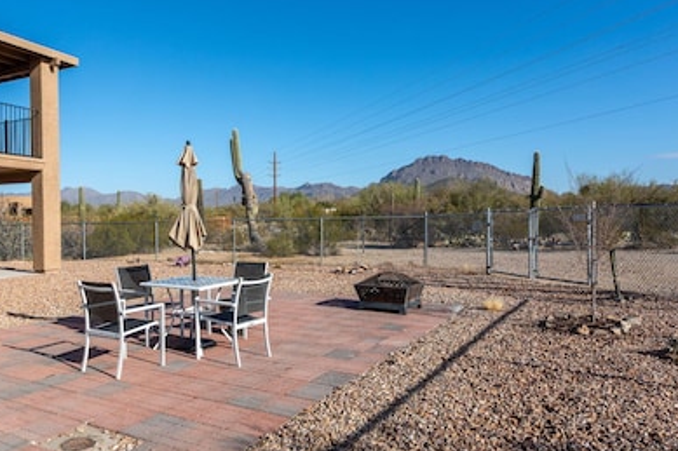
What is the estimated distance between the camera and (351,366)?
618 centimetres

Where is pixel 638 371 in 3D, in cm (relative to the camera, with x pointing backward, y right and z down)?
(-613, 295, 144)

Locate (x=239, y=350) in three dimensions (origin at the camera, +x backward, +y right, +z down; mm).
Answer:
(-6707, -1177, 1465)

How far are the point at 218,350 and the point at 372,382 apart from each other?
2.01m

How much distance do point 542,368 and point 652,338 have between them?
235cm

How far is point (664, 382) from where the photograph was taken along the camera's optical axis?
577 centimetres

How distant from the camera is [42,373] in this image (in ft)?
18.2

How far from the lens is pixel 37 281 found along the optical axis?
42.6 ft

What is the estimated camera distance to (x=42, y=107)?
45.4ft

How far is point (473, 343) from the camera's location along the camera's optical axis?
7344 millimetres

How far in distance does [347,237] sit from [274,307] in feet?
57.1

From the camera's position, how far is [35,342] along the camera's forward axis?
692 centimetres

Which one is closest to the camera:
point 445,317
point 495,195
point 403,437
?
point 403,437

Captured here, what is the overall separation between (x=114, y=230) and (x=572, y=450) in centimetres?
1997

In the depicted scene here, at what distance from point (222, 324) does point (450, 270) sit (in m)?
10.7

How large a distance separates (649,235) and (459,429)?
65.8 ft

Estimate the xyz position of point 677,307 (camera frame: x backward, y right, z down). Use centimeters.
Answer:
(-997, 541, 130)

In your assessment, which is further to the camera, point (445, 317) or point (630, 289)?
point (630, 289)

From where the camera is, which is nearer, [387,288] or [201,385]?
[201,385]

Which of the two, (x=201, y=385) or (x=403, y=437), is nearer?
(x=403, y=437)

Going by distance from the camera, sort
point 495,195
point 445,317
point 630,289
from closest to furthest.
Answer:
point 445,317 < point 630,289 < point 495,195

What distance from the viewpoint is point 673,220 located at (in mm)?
21739

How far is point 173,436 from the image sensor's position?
13.5 ft
